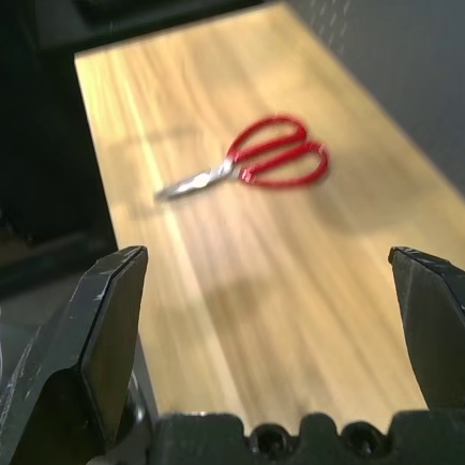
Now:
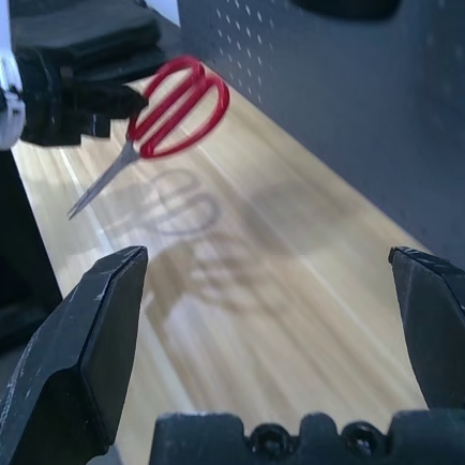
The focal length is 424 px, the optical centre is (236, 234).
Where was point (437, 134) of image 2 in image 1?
out of view
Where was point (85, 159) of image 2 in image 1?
[152, 105]
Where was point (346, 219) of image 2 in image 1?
[418, 199]
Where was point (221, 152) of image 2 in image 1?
[291, 108]
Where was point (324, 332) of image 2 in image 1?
[375, 321]
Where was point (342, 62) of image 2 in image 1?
[442, 21]
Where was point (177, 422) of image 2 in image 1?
on the gripper
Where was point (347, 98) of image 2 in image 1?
[441, 63]
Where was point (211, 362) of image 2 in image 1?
[255, 336]
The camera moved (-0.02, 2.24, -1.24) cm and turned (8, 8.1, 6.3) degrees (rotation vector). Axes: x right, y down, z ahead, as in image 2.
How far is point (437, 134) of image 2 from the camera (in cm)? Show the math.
In image 1: out of view, so can't triangulate
Depth by eye ≈ 30.8 cm
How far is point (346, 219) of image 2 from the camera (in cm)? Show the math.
In image 1: (418, 199)
Lens distortion: small
With the camera's turn undone = (418, 199) rotated by (-8, -8.1, -6.3) degrees = (349, 243)
Parallax in y = 243 - 219 = 24 px
Pixels from centre = 243 - 234 = 9 px
Depth = (focal length × move down - pixels from centre × move ahead) / parallax = (424 × 2.24 - 9 × (-1.24)) / 24 = (949.76 - (-11.16)) / 24 = 960.92 / 24 = 40.0 cm
